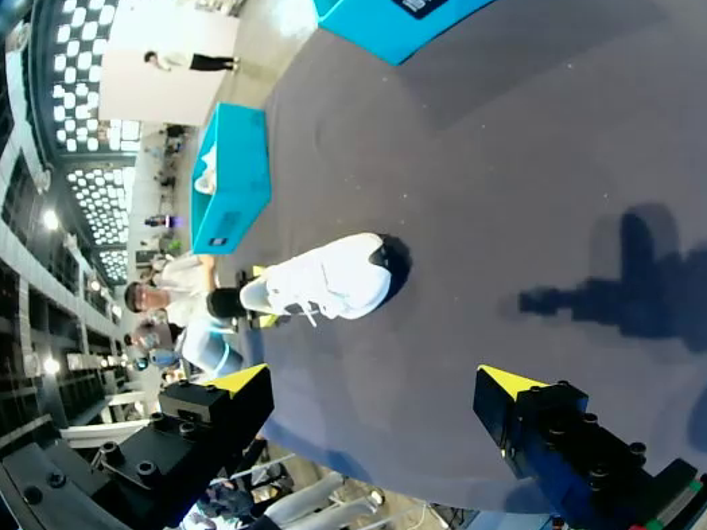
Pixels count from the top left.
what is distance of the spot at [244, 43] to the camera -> 3786 mm
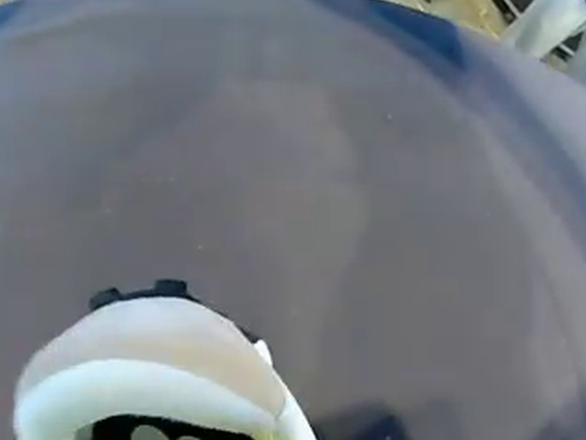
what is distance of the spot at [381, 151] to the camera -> 240 mm
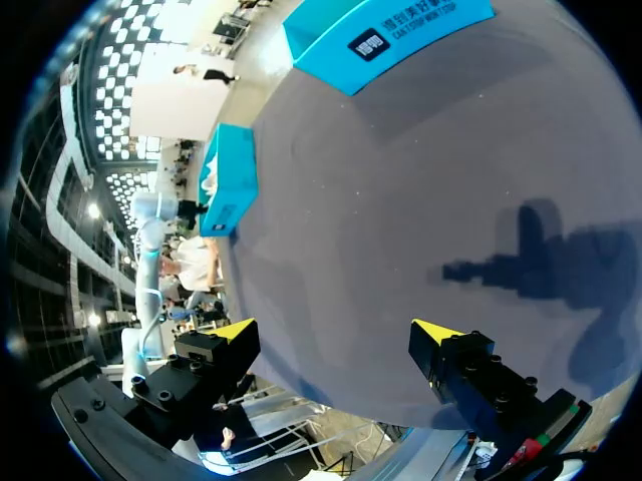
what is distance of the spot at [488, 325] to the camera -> 206 mm
